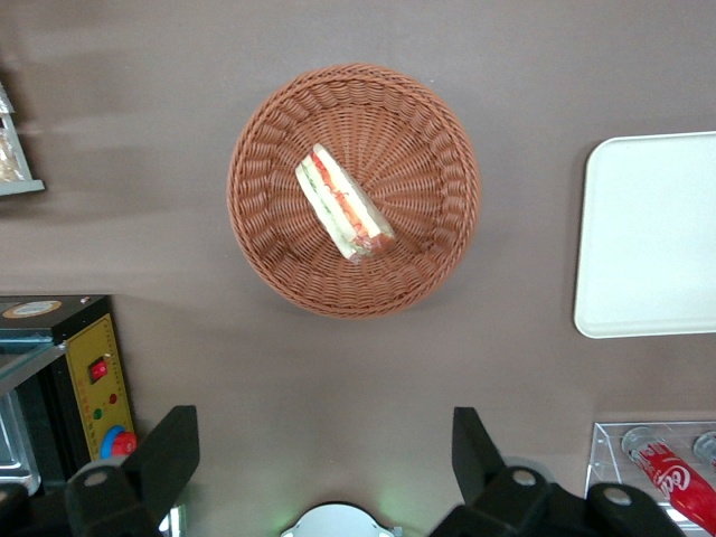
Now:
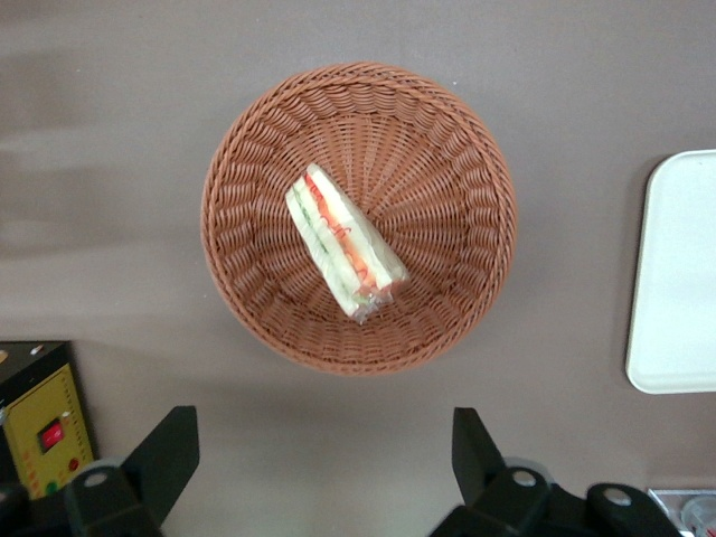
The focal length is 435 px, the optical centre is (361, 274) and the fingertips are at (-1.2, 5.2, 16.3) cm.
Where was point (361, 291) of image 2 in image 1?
[357, 239]
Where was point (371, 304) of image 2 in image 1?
[365, 249]
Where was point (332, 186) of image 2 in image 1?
[334, 161]
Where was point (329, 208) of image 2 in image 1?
[331, 178]
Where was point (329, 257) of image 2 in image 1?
[331, 215]
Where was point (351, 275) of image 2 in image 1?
[349, 228]
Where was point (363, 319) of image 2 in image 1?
[358, 261]
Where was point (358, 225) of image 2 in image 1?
[354, 191]
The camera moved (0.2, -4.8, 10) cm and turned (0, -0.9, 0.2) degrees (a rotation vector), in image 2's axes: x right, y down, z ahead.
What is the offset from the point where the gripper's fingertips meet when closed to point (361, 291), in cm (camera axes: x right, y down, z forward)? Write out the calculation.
Match in image 1: (357, 239)
Lens distortion: small
Without the rotation = (357, 239) rotated by (0, 0.9, -0.2) degrees = (364, 239)
Parallax in y = 239 - 291 = -52 px
Pixels from centre = 239 - 274 = -35 px
Depth = (focal length * move down - pixels from centre * move ahead) / parallax = (435 * (-4.8) - (-35) * 10) / (-52) = (-2088 - (-350)) / (-52) = -1738 / (-52) = 33.4 cm
Right of the camera = (x - centre x) * depth / focal length = (361 - 361) * 33.4 / 435 = 0.0 cm
Down from the camera = (y - centre y) * depth / focal length = (291 - 274) * 33.4 / 435 = 1.3 cm
Offset = (right, down, depth) - fingertips = (0.0, 1.3, 33.4) - (-1.2, 5.2, 16.3) = (1.2, -3.9, 17.1) cm
If I closed now, would that point be between the fingertips? no
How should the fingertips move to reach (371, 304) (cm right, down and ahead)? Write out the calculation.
Match in image 1: (365, 249)
Lens distortion: small
Without the rotation = (365, 249) rotated by (0, 0.9, -0.2) degrees = (372, 249)
Parallax in y = 249 - 304 = -55 px
Pixels from centre = 249 - 274 = -25 px
Depth = (focal length * move down - pixels from centre * move ahead) / parallax = (435 * (-4.8) - (-25) * 10) / (-55) = (-2088 - (-250)) / (-55) = -1838 / (-55) = 33.4 cm
Right of the camera = (x - centre x) * depth / focal length = (371 - 361) * 33.4 / 435 = 0.8 cm
Down from the camera = (y - centre y) * depth / focal length = (304 - 274) * 33.4 / 435 = 2.3 cm
Offset = (right, down, depth) - fingertips = (0.8, 2.3, 33.4) - (-1.2, 5.2, 16.3) = (2.0, -2.9, 17.1) cm
If I closed now, would that point be between the fingertips? no
